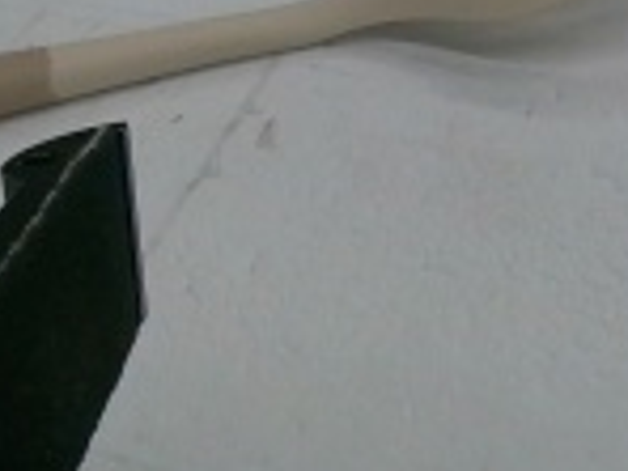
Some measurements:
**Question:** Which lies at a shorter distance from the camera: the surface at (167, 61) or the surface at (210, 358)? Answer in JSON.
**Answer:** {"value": "surface at (210, 358)"}

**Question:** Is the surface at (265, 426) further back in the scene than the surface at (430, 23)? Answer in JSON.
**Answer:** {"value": false}

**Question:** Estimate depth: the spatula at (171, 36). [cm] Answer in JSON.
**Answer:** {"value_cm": 24.6}

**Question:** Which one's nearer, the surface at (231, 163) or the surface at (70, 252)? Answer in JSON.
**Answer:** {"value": "surface at (70, 252)"}

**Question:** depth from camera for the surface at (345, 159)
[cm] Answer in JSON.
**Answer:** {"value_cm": 21.9}

